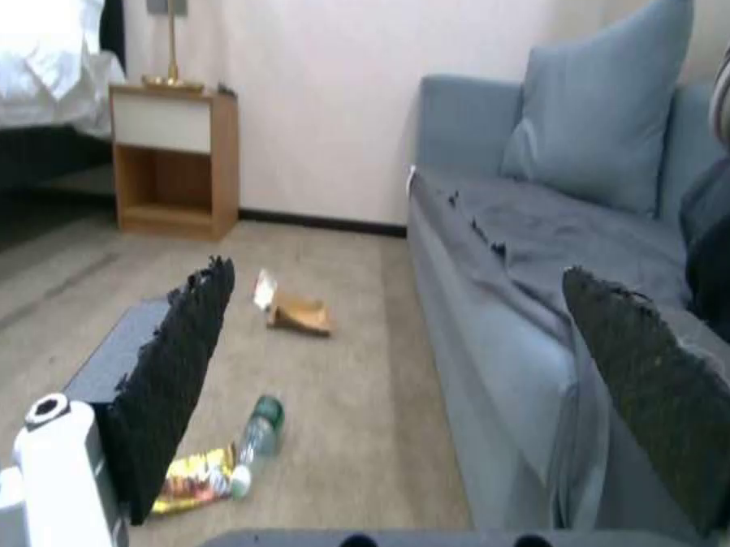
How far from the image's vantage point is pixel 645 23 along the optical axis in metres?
1.110

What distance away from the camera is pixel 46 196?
1.903 metres

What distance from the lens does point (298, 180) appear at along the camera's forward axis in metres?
1.890

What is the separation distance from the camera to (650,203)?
1.126 meters

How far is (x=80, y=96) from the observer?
1.289m

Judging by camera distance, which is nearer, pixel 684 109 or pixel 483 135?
pixel 684 109

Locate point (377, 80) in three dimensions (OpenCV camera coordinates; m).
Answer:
(0.054, -0.658, 1.794)

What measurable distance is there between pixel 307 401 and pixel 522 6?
160.7cm

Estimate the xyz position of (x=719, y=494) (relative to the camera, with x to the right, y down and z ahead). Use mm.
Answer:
(64, 30, 71)

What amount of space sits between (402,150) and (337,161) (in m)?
0.309

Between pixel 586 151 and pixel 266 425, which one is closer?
pixel 266 425

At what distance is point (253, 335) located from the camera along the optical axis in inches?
41.83

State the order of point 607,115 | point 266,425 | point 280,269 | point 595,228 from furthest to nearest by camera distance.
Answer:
point 280,269
point 607,115
point 595,228
point 266,425

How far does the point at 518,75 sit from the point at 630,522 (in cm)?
169.2

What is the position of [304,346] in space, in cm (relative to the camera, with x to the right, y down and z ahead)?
(-16.2, 14.7, 104.6)

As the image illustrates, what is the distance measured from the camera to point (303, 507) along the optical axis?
64.5 cm

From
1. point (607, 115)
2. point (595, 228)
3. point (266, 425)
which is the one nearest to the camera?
point (266, 425)

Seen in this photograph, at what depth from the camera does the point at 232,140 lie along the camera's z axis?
1.764 m

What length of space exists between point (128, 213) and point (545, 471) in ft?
5.538

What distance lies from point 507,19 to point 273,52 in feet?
3.425

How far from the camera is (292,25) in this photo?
1.747 meters

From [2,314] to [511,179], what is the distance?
163.8 cm

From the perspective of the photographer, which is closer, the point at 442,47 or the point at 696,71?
the point at 696,71
